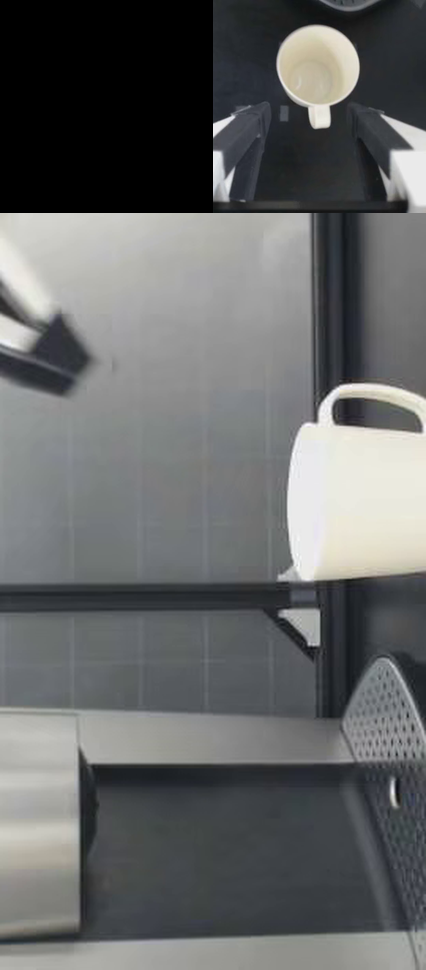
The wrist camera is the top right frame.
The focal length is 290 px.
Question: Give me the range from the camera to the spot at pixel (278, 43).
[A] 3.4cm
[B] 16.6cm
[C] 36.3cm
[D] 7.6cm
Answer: C

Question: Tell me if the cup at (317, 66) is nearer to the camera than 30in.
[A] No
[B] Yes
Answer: B

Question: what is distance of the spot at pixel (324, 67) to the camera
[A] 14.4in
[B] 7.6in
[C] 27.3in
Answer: A

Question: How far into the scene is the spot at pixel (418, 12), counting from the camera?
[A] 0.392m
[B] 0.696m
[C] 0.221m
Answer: A

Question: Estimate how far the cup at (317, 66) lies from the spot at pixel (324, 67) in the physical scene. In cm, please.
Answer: 0.9cm.

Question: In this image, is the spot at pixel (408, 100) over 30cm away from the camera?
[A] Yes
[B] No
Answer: A

